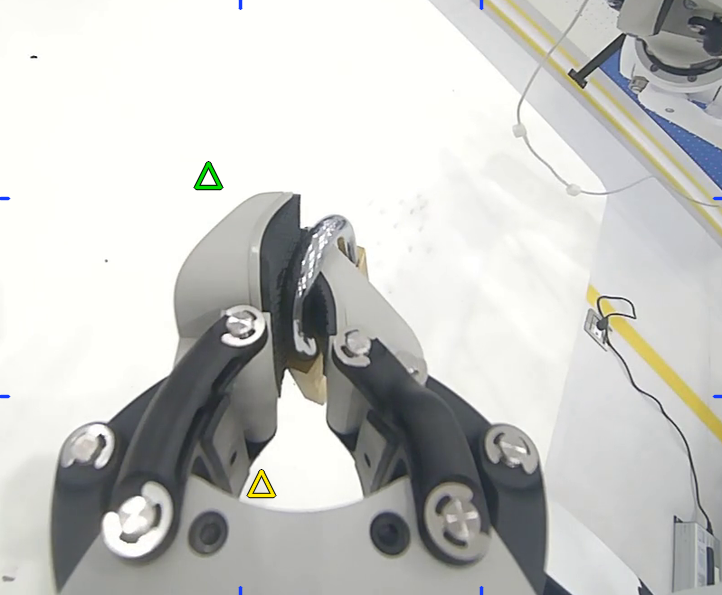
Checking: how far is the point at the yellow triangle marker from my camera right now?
25.8 centimetres.
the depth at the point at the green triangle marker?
30.3 centimetres.
